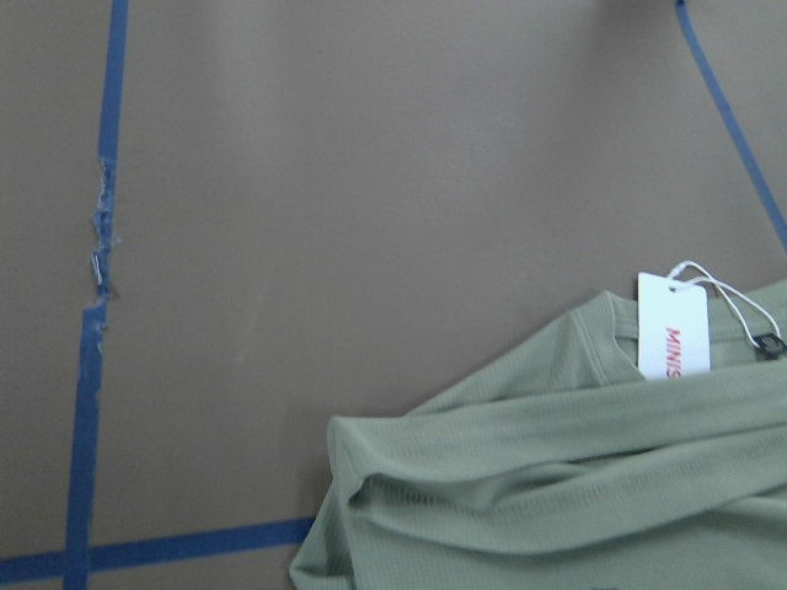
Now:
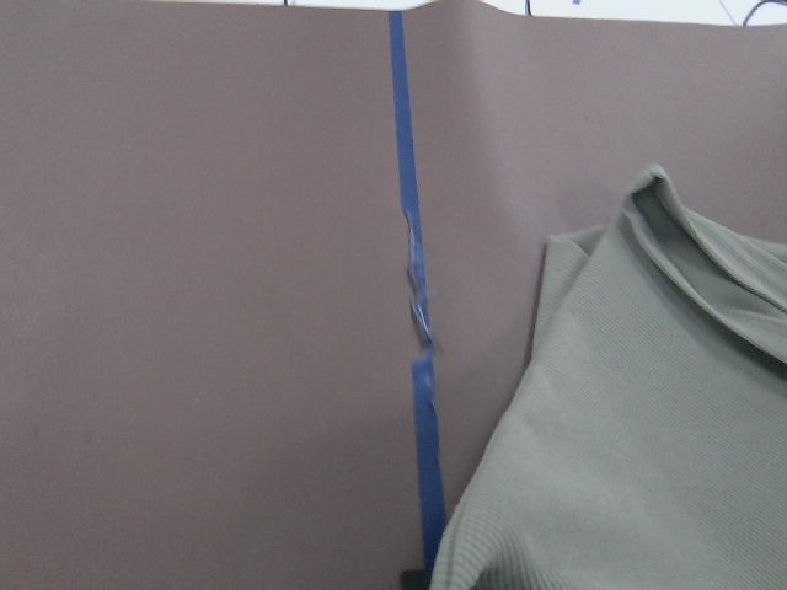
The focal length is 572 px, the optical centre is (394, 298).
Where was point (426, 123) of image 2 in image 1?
out of view
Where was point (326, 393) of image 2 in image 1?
[9, 118]
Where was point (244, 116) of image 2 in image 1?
out of view
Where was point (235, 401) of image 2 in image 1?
out of view
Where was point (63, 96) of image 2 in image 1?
out of view
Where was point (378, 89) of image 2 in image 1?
out of view
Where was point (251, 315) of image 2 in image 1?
out of view
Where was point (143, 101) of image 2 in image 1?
out of view
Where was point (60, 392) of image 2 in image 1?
out of view
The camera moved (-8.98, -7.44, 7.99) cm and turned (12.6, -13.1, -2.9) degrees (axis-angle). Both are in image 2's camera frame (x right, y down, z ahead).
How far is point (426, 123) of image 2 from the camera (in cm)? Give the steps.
In image 1: out of view, so can't triangulate
Depth: about 37.3 cm
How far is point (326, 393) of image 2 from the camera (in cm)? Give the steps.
In image 1: (9, 118)
Lens distortion: small
Without the rotation = (9, 118) rotated by (-12.6, 13.1, 2.9) degrees = (193, 248)
Disparity in y = 248 - 393 = -145 px
Pixels from centre = 248 - 298 = -50 px
Depth = (focal length * move down - pixels from centre * move ahead) / disparity = (572 * (-7.44) - (-50) * 7.99) / (-145) = (-4255.68 - (-399.5)) / (-145) = -3856.18 / (-145) = 26.6 cm
